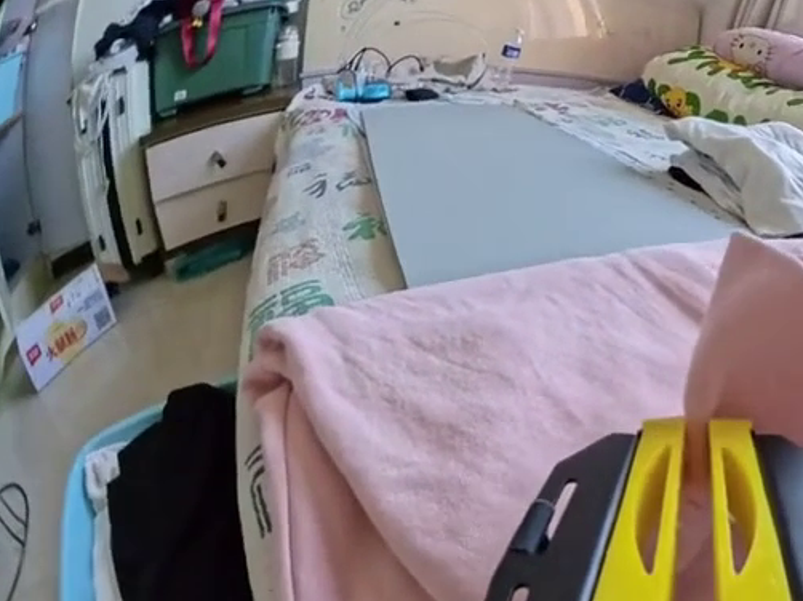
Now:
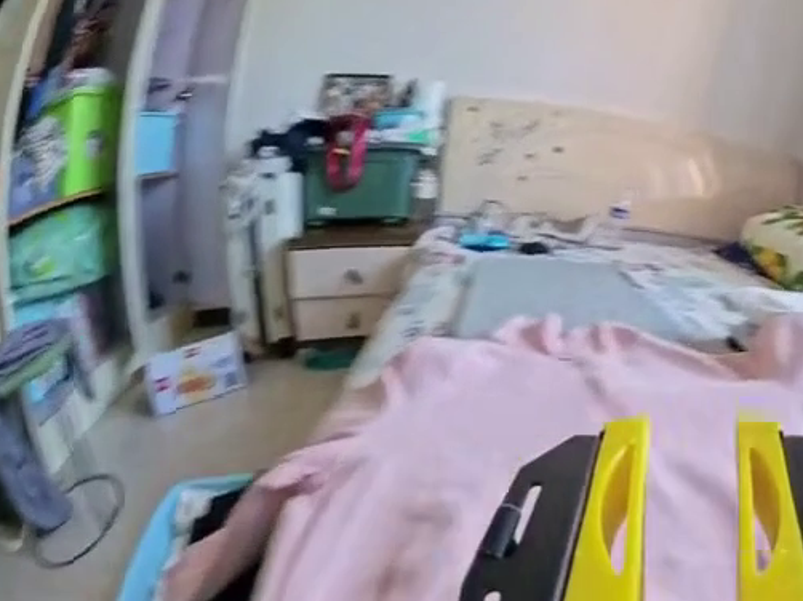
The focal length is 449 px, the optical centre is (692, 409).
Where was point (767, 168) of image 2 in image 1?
[664, 8]
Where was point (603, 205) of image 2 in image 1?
[492, 45]
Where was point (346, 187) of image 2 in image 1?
[202, 62]
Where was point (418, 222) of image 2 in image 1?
[283, 87]
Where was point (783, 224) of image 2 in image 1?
[689, 63]
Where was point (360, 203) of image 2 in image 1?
[218, 77]
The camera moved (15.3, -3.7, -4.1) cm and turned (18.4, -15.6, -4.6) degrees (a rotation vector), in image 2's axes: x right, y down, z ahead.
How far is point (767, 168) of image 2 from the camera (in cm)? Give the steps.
Same point in image 1: (664, 8)
Lens distortion: too large to triangulate
Estimated depth ≈ 252.3 cm
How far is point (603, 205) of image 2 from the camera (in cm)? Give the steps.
Same point in image 1: (492, 45)
Lens distortion: too large to triangulate
Estimated depth ≈ 218.3 cm
